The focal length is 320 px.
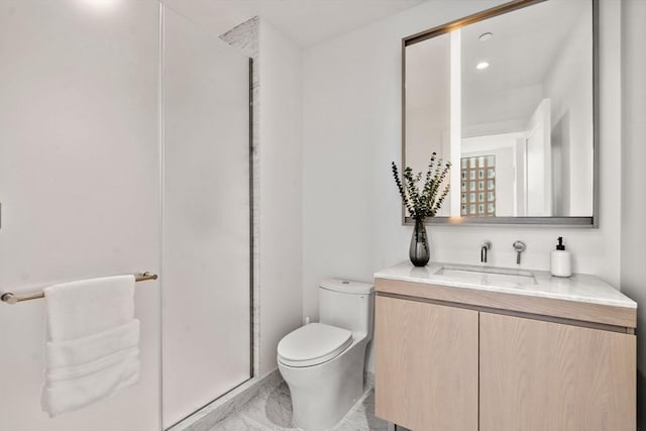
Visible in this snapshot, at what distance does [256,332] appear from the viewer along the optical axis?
2088mm

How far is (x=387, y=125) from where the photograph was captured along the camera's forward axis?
2080 millimetres

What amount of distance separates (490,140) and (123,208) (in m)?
1.88

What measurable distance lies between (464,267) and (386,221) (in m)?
0.56

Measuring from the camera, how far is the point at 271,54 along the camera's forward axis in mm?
2186

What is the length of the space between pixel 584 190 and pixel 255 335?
1989 millimetres

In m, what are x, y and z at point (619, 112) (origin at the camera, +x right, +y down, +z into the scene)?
(1.33, -0.46, 1.43)

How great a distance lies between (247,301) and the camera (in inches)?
82.9

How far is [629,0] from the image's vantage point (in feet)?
4.46

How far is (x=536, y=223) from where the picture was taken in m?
1.59

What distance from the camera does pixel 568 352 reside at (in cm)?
114

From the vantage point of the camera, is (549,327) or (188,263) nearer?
(549,327)

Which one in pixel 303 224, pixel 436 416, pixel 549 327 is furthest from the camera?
pixel 303 224

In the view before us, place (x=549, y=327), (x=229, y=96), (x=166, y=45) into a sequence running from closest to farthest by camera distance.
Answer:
1. (x=549, y=327)
2. (x=166, y=45)
3. (x=229, y=96)

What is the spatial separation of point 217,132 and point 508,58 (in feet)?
5.44

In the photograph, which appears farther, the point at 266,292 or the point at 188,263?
the point at 266,292

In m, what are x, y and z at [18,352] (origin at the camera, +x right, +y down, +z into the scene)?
(-1.12, 0.50, 1.17)

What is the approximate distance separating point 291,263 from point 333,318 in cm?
51

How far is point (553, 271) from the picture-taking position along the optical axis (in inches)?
57.9

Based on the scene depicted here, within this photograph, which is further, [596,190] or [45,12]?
[596,190]

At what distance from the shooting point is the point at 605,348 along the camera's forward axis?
3.58ft

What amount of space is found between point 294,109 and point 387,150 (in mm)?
792

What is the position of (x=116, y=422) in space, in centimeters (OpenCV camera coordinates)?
(-93, 93, 144)
